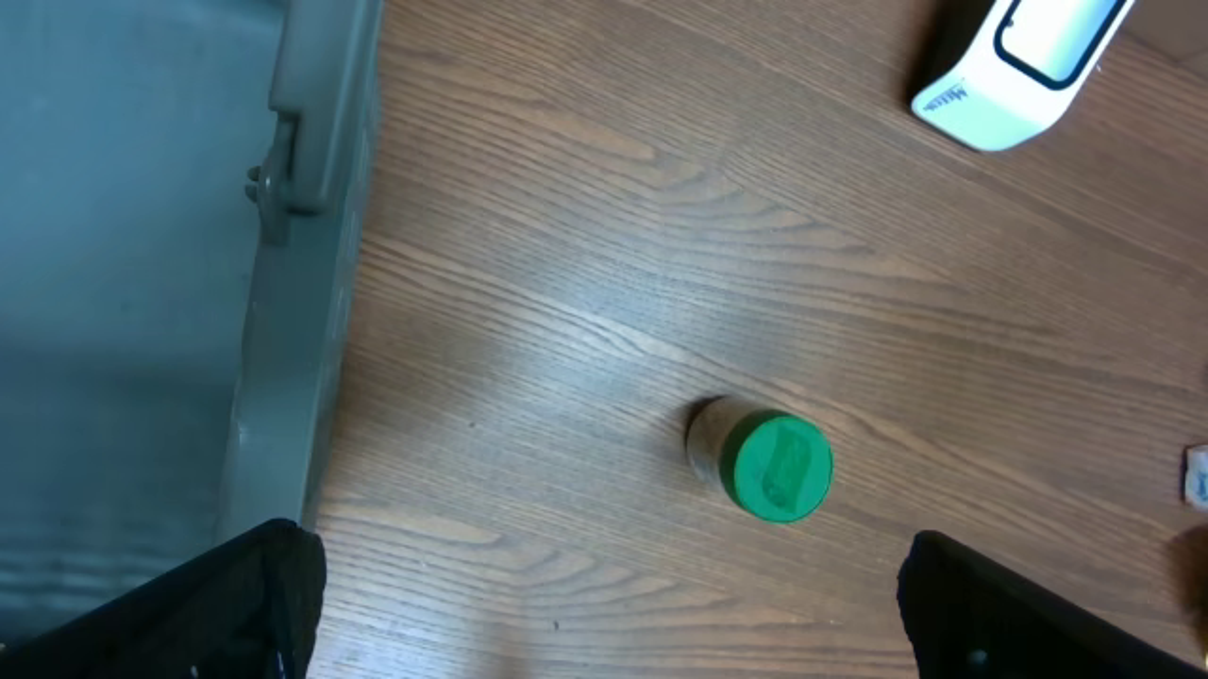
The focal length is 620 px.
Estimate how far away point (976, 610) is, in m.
0.077
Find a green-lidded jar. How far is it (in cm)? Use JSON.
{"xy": [761, 455], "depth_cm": 36.1}
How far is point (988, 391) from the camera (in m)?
0.494
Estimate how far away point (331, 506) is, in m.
0.391
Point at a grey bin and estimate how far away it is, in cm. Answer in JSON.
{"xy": [178, 283], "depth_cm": 35.9}
